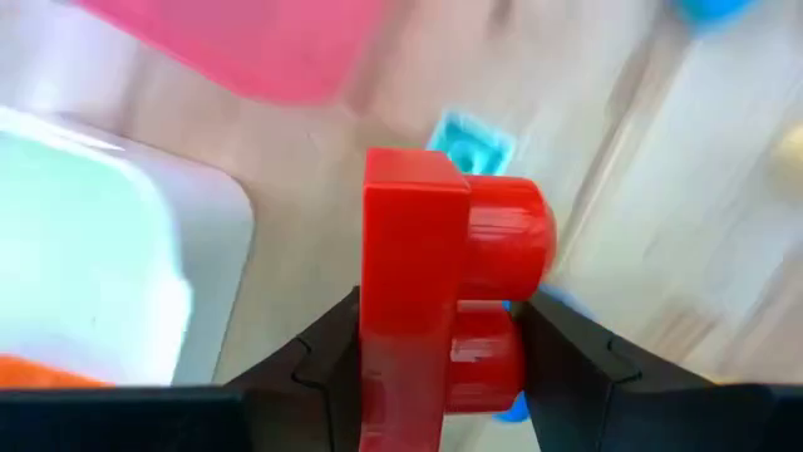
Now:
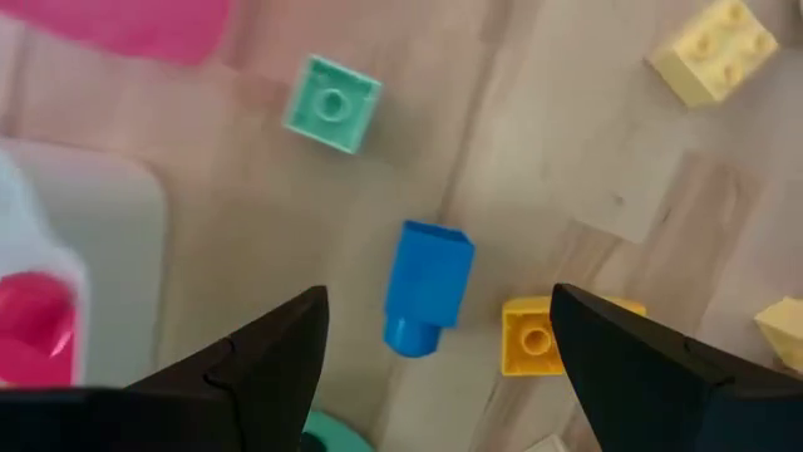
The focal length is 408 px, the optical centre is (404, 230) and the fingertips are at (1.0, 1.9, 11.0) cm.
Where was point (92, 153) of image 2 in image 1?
[199, 166]
